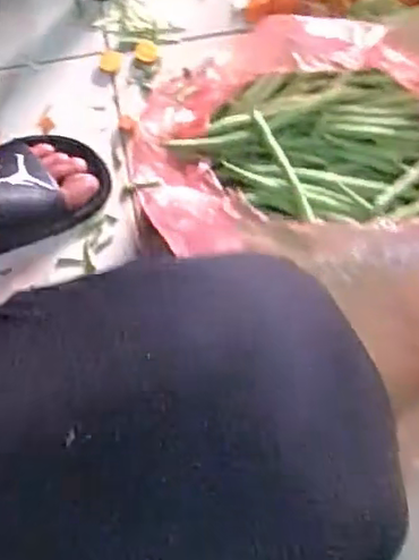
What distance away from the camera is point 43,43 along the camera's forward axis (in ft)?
2.46

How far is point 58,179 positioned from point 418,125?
347 mm

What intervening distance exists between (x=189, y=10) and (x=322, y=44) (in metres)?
0.26

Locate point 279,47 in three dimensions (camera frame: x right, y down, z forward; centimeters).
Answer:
(6.2, -20.2, 57.6)

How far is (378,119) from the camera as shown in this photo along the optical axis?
60.0 cm

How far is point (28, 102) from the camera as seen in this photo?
2.388ft

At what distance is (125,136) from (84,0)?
18.1 centimetres

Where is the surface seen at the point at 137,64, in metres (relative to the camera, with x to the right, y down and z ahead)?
(-0.081, -0.247, 0.754)

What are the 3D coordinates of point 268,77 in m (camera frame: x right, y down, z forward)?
(0.054, -0.179, 0.594)

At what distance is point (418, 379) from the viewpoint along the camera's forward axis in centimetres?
55.6

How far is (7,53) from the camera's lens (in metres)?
0.74

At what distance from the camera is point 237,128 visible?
58.0 centimetres

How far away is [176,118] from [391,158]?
0.620 ft

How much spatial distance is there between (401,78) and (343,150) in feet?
0.27

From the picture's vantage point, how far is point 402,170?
60.0cm

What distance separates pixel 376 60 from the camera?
0.59 metres

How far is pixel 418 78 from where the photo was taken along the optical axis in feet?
1.94

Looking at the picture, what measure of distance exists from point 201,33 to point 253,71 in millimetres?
213
